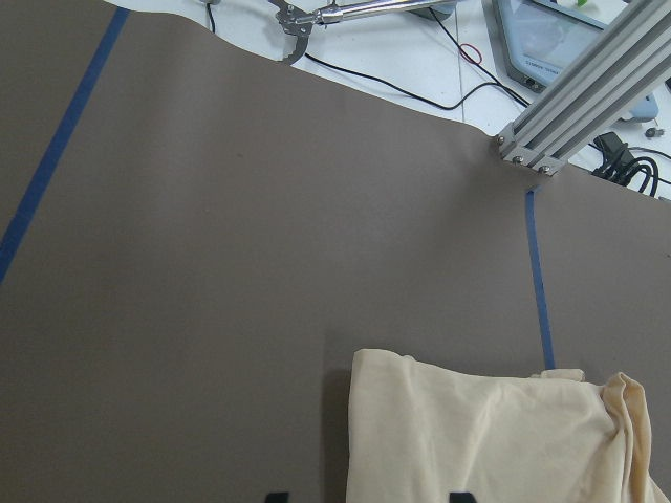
1. Pixel <144, 59> is how far from pixel <543, 262>? Answer in cm. Round it. Answer in JSON.
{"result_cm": 39}
2. whether pixel <144, 59> is farther from the viewer than pixel <505, 97>
Answer in JSON.
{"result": false}
3. Which one is deeper in the image, pixel <359, 460> or pixel <489, 167>? Answer in JSON.
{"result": "pixel <489, 167>"}
4. Quick one: depth of pixel <543, 262>? Answer in cm. Round it. Answer in JSON.
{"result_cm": 45}
5. quick q: pixel <19, 335> under 20 cm from the cam? Answer in JSON.
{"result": false}
6. Pixel <321, 147> is how far from the camera? Answer in cm. Round it. Answer in JSON.
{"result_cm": 41}
7. From pixel <489, 167>, how far is pixel <19, 335>? Answer in cm. Round it. Answer in JSON.
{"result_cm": 41}
